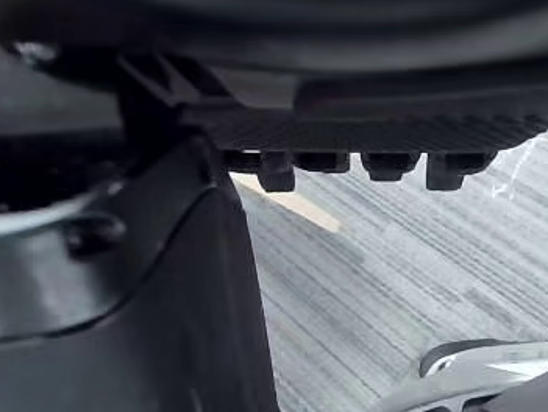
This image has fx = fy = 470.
1. Distance of point 442,131 from the lens, in cm?
Approximately 7.5cm.
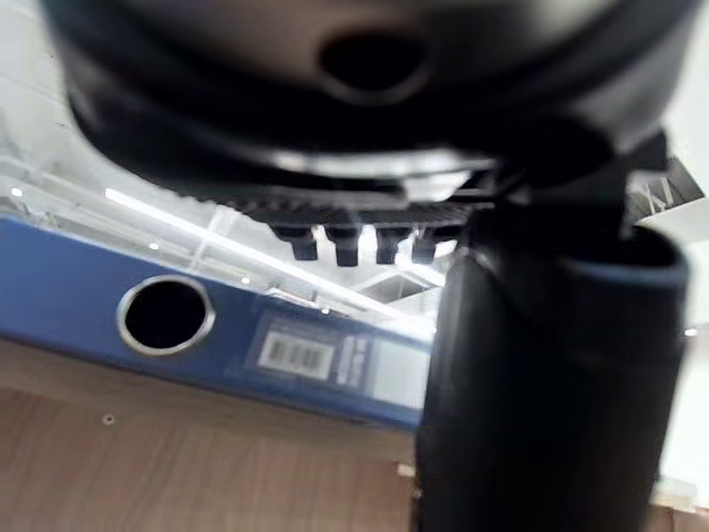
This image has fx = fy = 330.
2. Distance of point 38,388 from the lens, in cm?
Approximately 19.9cm.
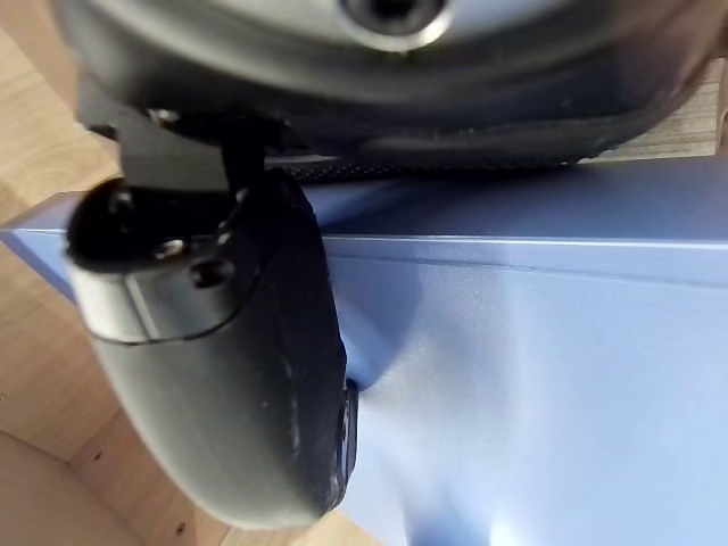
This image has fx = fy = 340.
3. Distance of point 263,397 from the lens, in cm?
Approximately 6.2cm.
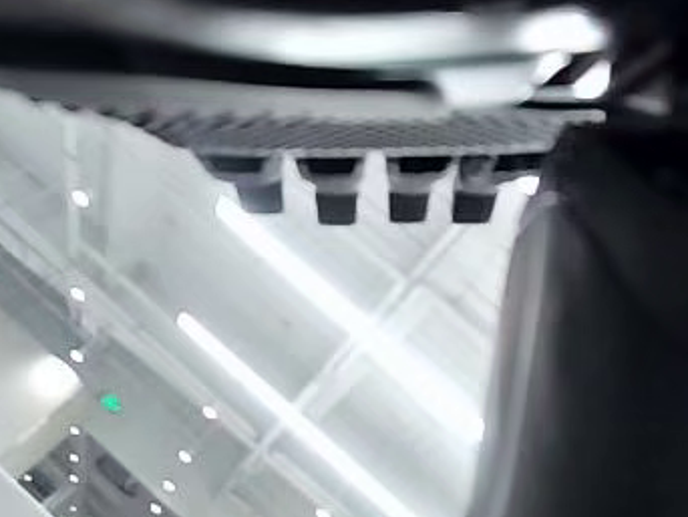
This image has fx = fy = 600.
4. Distance of point 214,109 from the lens, in cm?
Approximately 6.4cm.
